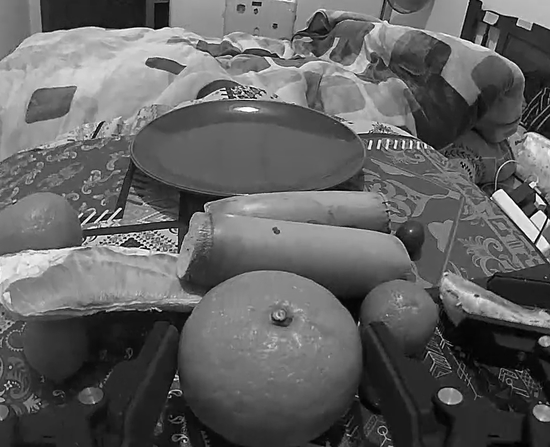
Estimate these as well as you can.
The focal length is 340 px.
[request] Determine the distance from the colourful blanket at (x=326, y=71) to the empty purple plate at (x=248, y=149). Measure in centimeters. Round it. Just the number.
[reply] 46
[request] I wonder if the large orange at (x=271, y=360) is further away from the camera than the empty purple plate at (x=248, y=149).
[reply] Nope.
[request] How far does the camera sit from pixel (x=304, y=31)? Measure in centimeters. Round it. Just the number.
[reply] 109
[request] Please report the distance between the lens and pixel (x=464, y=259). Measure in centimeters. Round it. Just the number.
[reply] 21
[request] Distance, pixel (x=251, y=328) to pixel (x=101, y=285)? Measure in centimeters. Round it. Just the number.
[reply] 7
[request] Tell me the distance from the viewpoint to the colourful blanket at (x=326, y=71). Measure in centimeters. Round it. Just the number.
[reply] 65
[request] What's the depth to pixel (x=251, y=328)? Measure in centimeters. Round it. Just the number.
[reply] 10
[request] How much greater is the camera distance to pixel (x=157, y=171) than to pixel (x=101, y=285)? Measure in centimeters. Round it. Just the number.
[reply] 10
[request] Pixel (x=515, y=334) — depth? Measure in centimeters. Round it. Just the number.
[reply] 12
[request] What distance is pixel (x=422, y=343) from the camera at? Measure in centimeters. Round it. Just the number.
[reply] 13
